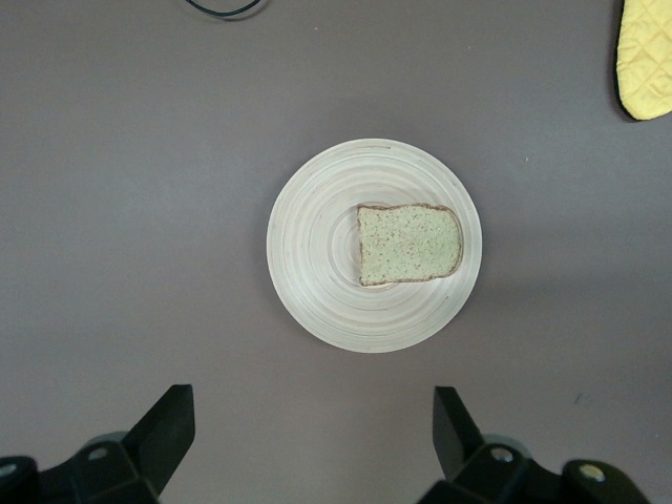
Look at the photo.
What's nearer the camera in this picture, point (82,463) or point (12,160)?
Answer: point (82,463)
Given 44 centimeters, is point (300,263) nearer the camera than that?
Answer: no
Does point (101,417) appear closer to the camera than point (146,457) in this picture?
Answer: no
